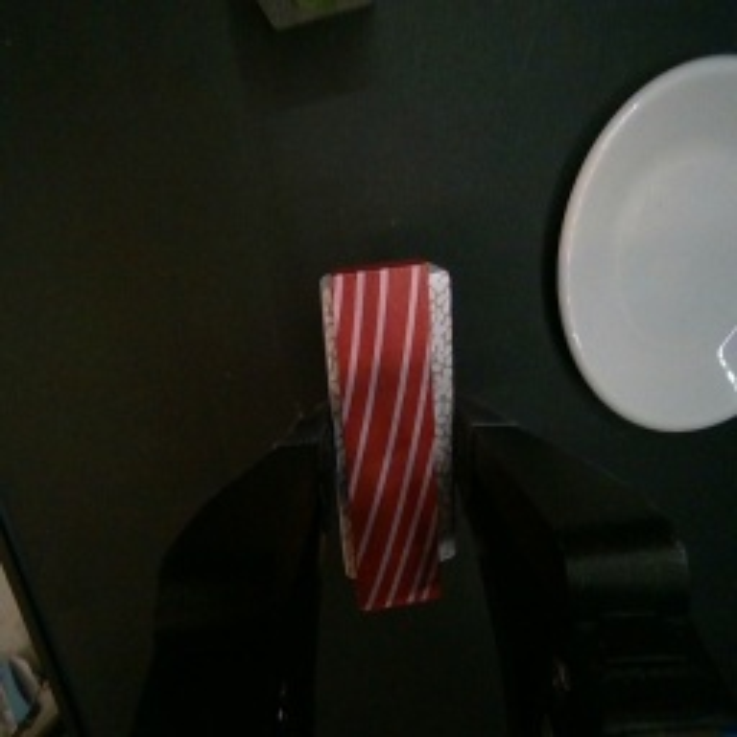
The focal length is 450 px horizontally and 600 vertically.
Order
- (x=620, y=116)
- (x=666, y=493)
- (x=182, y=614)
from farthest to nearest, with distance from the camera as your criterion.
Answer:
1. (x=666, y=493)
2. (x=620, y=116)
3. (x=182, y=614)

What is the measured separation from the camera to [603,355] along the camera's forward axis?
18.3 cm

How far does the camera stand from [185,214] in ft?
0.603

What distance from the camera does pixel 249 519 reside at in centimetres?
8.2

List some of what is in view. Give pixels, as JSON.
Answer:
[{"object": "salmon sushi", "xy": [392, 427]}]

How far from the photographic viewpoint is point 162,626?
0.230 ft

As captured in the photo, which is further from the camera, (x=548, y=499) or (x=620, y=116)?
(x=620, y=116)

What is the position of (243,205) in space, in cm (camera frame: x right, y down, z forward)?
(-5.2, -4.9, 18.3)

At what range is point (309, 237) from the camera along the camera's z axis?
0.184 m

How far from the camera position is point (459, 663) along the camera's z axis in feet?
0.701

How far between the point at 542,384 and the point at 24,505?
23.5 centimetres

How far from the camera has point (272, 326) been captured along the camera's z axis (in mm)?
190

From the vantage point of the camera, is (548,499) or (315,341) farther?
(315,341)

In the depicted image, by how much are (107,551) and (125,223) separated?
0.112 meters

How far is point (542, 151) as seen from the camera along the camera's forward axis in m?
0.178

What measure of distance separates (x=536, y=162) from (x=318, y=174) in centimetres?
8.7

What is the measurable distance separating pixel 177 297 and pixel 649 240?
0.632 ft

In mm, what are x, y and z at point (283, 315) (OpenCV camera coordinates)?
(-36, -16, 189)
